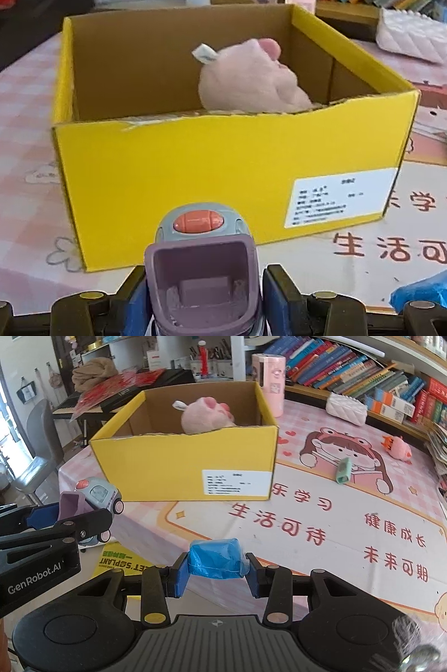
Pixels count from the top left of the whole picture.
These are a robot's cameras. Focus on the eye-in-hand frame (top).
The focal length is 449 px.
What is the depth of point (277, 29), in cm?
45.4
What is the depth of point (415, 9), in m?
0.744
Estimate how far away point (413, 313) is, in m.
0.088
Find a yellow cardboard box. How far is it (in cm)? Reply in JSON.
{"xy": [228, 174], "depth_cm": 27.7}
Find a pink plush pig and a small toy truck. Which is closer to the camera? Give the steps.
Pink plush pig: pixel (253, 84), depth ≈ 33.0 cm
Small toy truck: pixel (203, 282), depth ≈ 14.0 cm
Depths: 14.0 < 33.0
Closer to the camera: small toy truck
